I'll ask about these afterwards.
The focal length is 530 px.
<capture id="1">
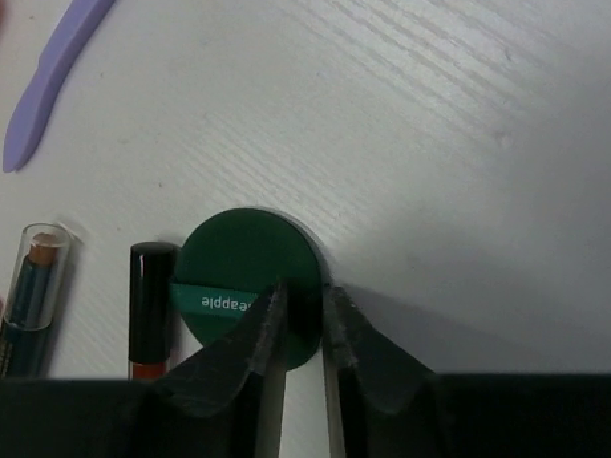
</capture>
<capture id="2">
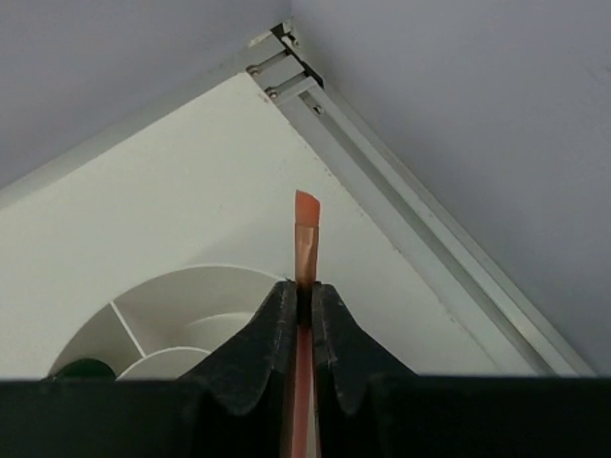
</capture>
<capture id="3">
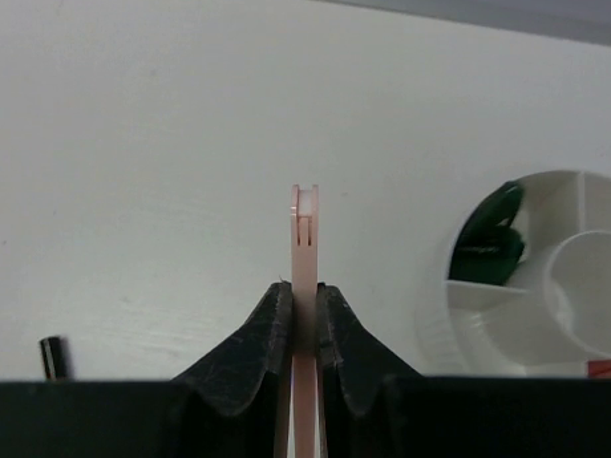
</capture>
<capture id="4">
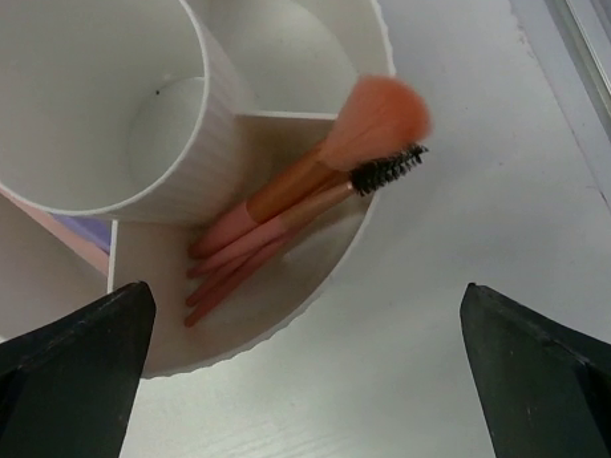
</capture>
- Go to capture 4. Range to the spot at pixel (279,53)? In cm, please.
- Around 22 centimeters
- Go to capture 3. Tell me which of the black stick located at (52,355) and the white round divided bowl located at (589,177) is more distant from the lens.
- The black stick
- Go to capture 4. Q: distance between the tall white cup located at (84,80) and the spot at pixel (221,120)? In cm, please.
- Around 6 centimeters
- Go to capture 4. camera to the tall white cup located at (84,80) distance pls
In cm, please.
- Around 16 centimeters
